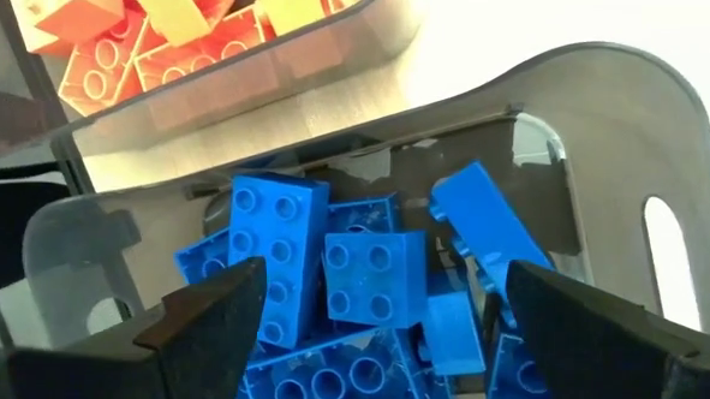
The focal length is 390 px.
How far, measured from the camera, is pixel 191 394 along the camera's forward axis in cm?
6.6

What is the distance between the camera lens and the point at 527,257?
13.1 centimetres

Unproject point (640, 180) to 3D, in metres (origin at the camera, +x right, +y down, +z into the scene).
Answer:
(0.078, -0.005, 0.105)

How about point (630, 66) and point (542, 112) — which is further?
point (542, 112)

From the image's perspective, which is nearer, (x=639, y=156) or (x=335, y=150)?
(x=639, y=156)

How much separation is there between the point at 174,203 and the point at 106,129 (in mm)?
82

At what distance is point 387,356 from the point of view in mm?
143

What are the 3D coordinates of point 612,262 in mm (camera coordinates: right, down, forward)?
(104, 26, 156)

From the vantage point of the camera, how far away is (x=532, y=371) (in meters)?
0.15

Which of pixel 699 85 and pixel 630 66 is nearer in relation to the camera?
pixel 630 66

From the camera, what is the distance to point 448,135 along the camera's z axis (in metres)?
0.17

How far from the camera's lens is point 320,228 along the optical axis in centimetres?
15.0

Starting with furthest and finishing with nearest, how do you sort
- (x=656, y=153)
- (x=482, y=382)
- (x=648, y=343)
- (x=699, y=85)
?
(x=482, y=382) > (x=699, y=85) > (x=656, y=153) > (x=648, y=343)

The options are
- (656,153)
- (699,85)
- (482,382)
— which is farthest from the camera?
(482,382)

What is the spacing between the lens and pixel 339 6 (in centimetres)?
14.2

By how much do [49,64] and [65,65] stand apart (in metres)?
0.01

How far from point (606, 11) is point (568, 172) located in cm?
6.1

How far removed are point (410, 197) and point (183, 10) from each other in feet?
0.38

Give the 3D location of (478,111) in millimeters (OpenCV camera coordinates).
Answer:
(47, -33, 148)

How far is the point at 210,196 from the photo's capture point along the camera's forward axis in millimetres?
202

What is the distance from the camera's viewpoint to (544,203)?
0.16m

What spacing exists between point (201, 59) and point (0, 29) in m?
0.15

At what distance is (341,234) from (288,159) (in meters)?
0.04
